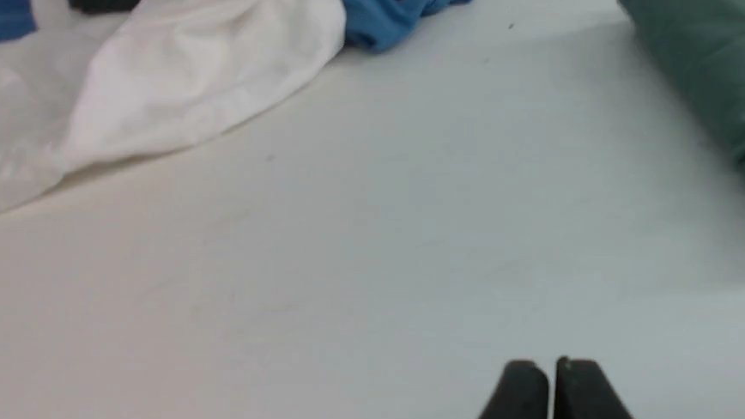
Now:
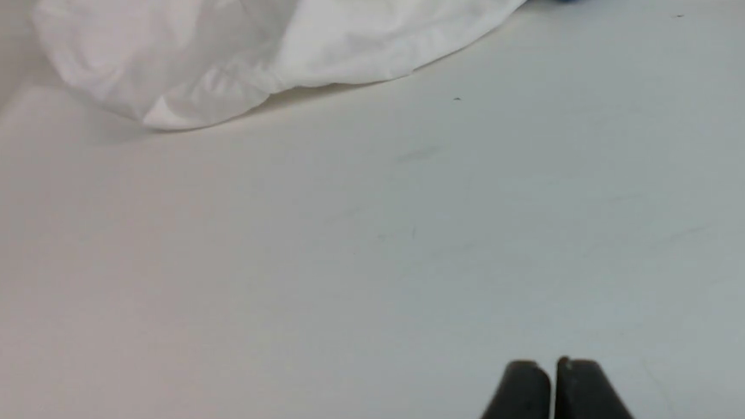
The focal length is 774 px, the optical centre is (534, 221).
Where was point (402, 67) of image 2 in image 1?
[209, 132]
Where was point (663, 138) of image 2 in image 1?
[481, 179]
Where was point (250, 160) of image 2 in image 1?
[47, 246]
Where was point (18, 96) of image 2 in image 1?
out of view
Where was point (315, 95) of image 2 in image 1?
[117, 170]
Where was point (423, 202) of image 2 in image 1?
[243, 269]
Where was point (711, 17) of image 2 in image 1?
[517, 59]
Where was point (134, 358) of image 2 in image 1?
out of view
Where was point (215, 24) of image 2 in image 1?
out of view
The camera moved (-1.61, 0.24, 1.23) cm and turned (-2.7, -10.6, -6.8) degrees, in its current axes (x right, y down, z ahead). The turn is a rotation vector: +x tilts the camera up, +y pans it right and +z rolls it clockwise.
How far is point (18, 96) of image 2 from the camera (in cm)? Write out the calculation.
In image 1: out of view, so can't triangulate
Depth ≈ 57.6 cm
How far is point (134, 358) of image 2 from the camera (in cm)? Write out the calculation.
In image 1: out of view, so can't triangulate
Depth ≈ 35.7 cm
